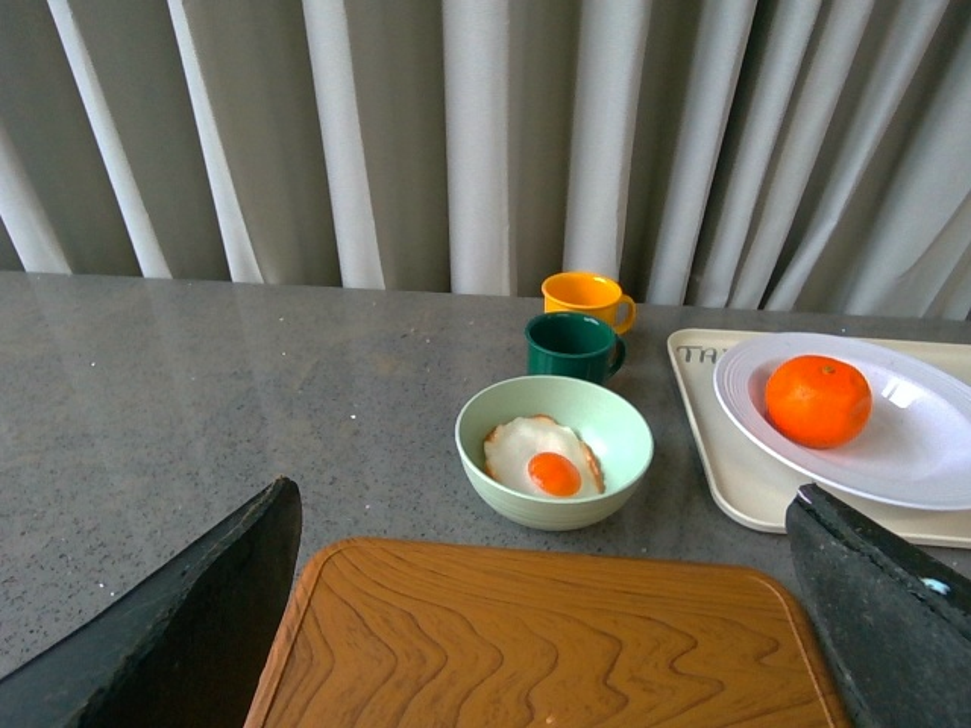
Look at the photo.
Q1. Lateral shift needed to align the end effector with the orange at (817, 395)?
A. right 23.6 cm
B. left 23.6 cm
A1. A

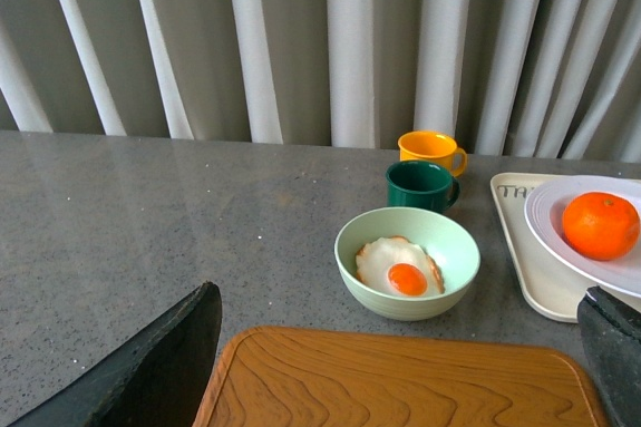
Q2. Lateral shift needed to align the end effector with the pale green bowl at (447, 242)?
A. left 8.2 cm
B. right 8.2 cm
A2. B

